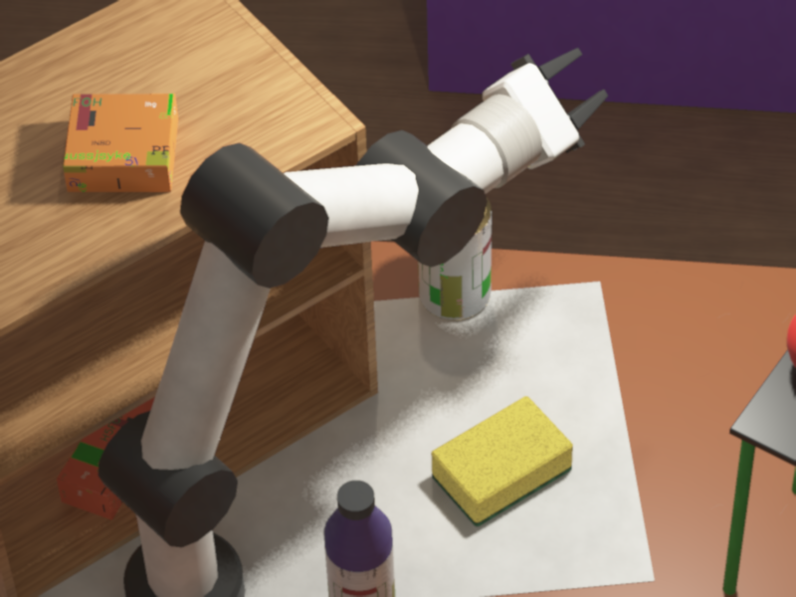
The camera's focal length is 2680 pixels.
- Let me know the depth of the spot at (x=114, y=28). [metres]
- about 2.20 m
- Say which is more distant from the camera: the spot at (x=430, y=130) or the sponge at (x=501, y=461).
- the spot at (x=430, y=130)
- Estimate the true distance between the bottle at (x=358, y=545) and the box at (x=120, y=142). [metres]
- about 0.37 m
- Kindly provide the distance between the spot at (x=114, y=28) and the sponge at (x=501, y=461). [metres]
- about 0.49 m
